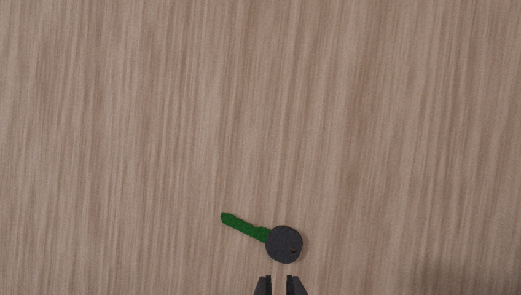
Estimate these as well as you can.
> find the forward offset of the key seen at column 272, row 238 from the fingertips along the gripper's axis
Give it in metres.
about 0.05 m
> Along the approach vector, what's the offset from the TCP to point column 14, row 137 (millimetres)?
about 114 mm
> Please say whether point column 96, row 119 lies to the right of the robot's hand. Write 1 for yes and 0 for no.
0
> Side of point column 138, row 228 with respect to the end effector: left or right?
left
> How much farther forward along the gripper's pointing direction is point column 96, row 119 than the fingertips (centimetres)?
about 10 cm
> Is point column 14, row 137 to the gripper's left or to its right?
left
